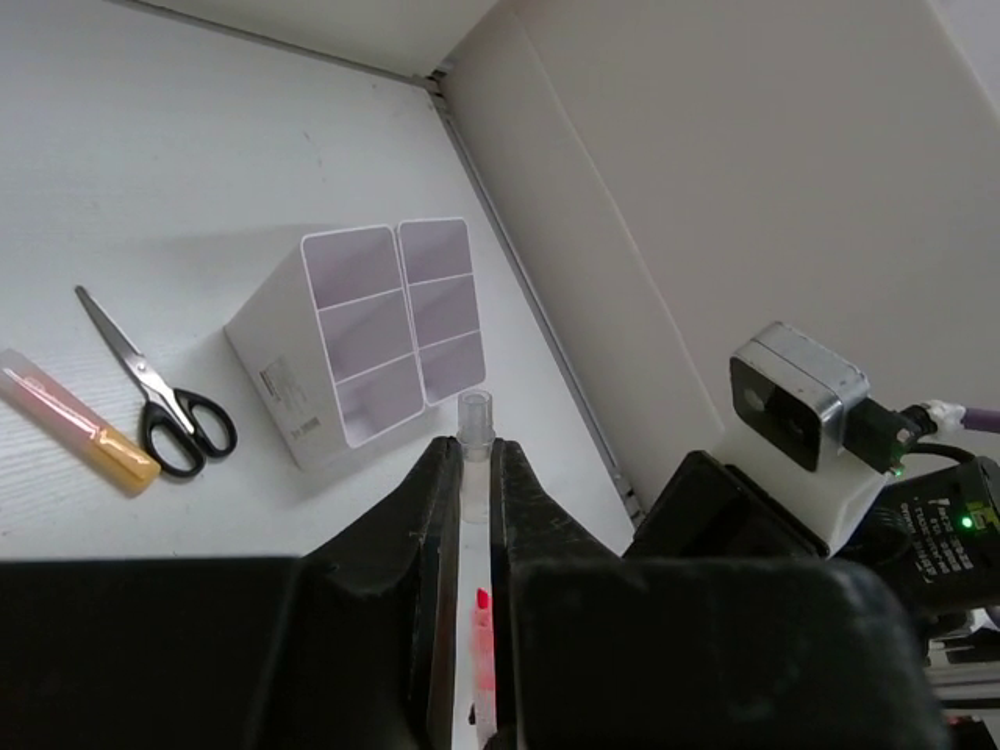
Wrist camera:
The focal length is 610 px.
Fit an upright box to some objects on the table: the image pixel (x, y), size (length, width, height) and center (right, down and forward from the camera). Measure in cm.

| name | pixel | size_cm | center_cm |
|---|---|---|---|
| white pen holder | [355, 333] | [19.5, 14.9, 12.4] | [-10.6, -3.2, 54.0] |

